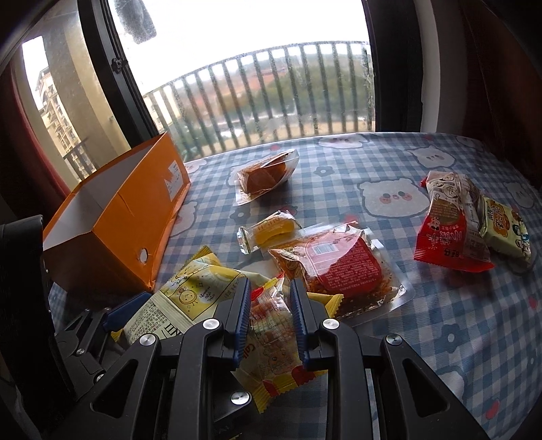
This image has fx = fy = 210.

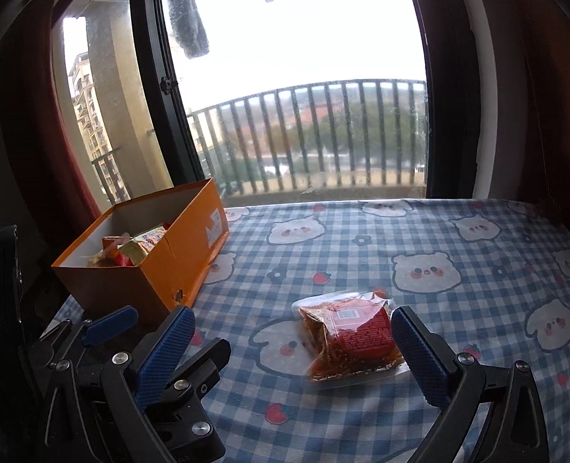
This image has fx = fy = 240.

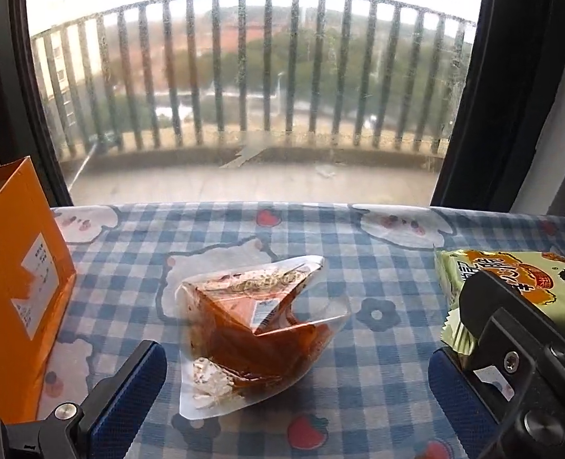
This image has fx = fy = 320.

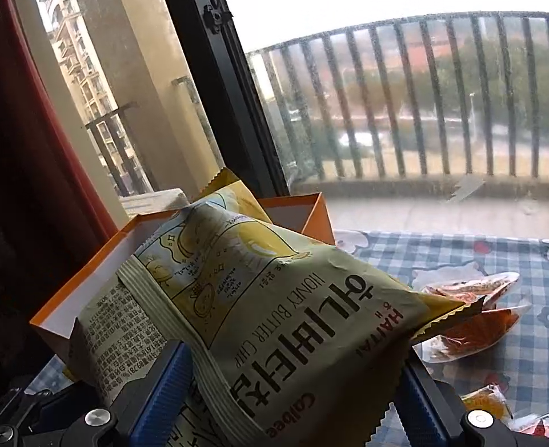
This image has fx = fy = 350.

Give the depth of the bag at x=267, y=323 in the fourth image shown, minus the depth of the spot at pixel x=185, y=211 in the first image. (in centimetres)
-21.6
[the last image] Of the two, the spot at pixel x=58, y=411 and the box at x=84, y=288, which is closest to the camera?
spot at pixel x=58, y=411
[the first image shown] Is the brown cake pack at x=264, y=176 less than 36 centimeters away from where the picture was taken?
Yep
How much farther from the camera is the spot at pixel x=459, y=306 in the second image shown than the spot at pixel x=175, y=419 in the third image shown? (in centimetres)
5.8
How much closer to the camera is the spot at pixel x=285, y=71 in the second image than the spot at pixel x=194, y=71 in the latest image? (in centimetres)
10.1
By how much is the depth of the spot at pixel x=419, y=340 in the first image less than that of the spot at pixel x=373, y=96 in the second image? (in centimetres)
38.7
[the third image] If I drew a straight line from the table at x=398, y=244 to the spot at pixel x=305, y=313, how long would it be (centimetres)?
11.8
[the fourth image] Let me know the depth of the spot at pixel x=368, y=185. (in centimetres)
69.3
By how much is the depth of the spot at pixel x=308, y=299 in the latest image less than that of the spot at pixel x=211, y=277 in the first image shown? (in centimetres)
3.3
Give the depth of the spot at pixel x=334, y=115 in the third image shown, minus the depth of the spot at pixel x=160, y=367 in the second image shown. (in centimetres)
40.9
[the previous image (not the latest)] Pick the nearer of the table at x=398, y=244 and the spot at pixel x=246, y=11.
table at x=398, y=244
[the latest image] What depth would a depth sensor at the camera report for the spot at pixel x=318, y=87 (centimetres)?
62.4
